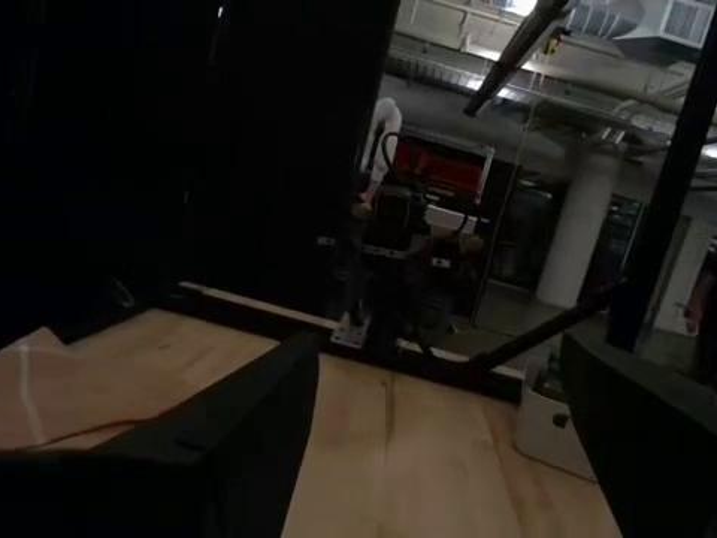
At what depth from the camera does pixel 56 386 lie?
44.8cm

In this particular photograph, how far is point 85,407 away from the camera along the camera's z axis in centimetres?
42.3

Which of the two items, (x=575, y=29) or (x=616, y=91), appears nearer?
(x=575, y=29)

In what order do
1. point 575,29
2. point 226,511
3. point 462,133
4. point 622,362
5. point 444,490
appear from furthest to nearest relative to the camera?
point 462,133 > point 575,29 > point 444,490 > point 622,362 > point 226,511

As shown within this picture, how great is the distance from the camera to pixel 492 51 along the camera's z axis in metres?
4.394

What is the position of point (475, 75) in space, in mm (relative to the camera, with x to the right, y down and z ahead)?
(1212, -1992, 4897)

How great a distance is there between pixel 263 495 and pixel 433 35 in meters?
5.011

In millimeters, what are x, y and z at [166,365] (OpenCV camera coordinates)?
(-220, 111, 577)

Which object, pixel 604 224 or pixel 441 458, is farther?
pixel 604 224

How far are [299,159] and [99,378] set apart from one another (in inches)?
43.54

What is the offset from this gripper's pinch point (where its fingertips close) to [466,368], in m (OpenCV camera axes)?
(0.158, 0.142, 0.667)

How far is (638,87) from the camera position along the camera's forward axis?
14.412 feet

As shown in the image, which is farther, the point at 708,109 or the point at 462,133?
the point at 462,133

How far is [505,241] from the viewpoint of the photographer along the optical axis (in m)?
5.120

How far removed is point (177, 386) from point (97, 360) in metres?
0.095

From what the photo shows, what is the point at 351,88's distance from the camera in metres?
1.445

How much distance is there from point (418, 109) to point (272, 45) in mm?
3958

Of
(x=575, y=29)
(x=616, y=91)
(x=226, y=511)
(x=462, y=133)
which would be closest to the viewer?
(x=226, y=511)

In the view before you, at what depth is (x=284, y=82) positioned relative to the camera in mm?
1482

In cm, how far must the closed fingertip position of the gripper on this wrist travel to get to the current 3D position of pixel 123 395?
41.6

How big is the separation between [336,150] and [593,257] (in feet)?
14.498

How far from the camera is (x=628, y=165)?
4892 mm

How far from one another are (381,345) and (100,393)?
0.417 m

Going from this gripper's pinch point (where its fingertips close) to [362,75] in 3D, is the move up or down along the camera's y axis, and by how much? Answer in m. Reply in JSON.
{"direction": "up", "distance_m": 0.592}

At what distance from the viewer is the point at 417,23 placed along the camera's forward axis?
14.796 feet

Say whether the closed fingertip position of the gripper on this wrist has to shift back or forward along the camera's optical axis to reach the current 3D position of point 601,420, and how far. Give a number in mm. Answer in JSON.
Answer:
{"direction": "back", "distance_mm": 22}

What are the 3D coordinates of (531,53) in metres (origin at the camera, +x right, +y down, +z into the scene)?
(1.320, -1.650, 3.590)
